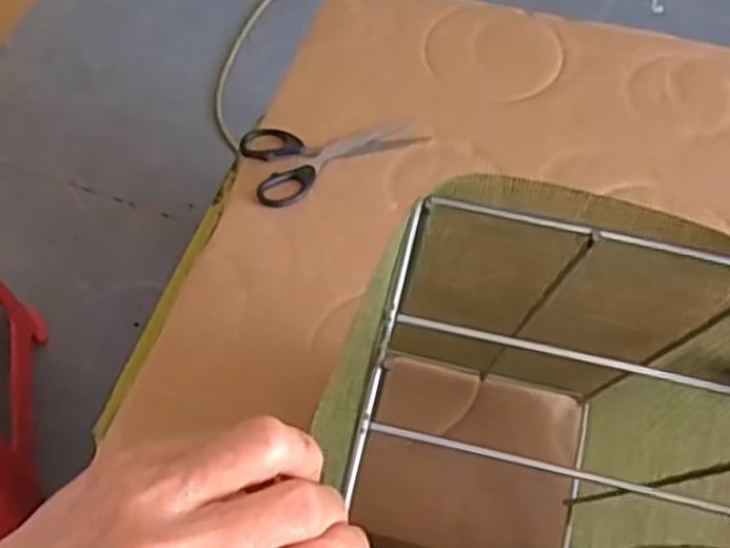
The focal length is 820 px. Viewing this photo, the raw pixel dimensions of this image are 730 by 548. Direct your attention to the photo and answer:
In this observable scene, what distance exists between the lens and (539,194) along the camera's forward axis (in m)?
0.323

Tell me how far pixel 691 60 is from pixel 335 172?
323 millimetres

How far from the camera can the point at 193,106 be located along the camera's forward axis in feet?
3.776

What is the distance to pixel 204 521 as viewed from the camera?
0.232m

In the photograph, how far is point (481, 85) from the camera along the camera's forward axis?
0.737 meters

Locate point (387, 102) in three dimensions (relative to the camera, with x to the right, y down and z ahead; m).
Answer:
(0.016, -0.145, 0.723)

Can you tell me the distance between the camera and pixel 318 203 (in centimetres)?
66.0

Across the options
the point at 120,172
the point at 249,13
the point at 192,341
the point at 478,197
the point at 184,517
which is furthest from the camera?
the point at 249,13

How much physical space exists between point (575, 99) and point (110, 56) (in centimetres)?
72.9

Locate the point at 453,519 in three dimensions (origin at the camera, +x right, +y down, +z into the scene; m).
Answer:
(0.057, 0.161, 0.544)

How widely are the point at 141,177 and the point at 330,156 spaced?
0.484 metres

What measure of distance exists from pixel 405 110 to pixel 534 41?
139 mm

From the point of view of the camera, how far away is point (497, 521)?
53.7 centimetres

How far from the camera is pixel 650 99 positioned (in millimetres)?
732

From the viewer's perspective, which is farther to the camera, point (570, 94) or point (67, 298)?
point (67, 298)

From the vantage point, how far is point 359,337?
30.4 centimetres

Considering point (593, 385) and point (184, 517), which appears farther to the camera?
point (593, 385)

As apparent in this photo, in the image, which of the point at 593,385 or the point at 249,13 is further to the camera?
the point at 249,13

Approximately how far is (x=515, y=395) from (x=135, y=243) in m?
0.611

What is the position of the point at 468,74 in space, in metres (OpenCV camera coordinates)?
(0.086, -0.171, 0.742)

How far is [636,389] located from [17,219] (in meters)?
0.794

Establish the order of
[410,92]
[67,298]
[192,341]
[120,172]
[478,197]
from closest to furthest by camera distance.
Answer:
[478,197]
[192,341]
[410,92]
[67,298]
[120,172]

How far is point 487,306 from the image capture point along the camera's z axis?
434 millimetres
